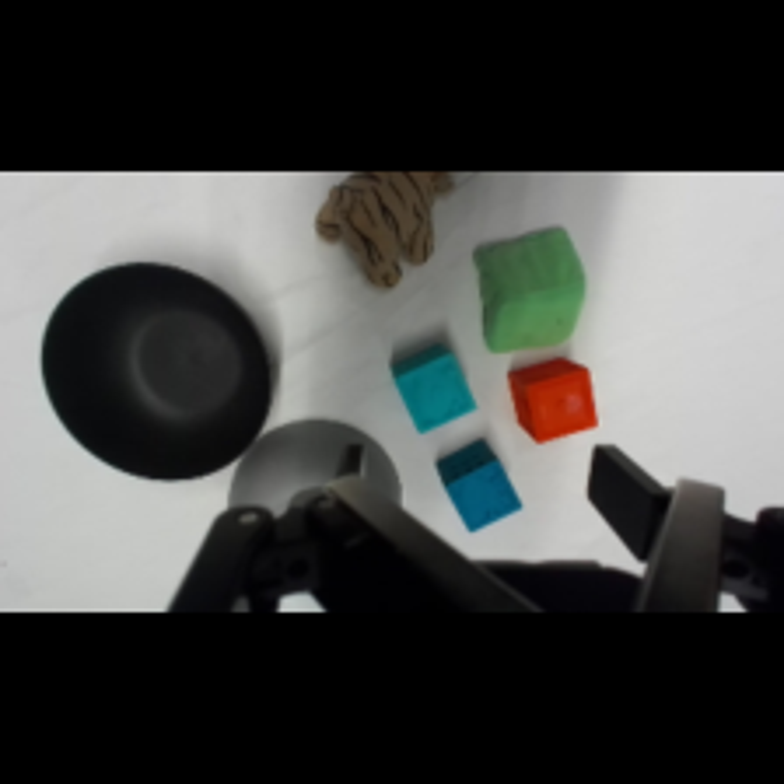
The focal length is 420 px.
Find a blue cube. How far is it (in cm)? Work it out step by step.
Pixel: (435, 386)
Opposite edges: (408, 401), (461, 374)
Apparent size = sqrt((461 - 408)^2 + (401 - 374)^2) = 59 px
Actual size: about 5.1 cm
Distance from the camera = focal length * actual size / apparent size = 420 * 5.1 / 59 = 36.3 cm
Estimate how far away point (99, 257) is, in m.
0.366
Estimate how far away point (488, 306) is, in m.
0.381
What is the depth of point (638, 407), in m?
0.436
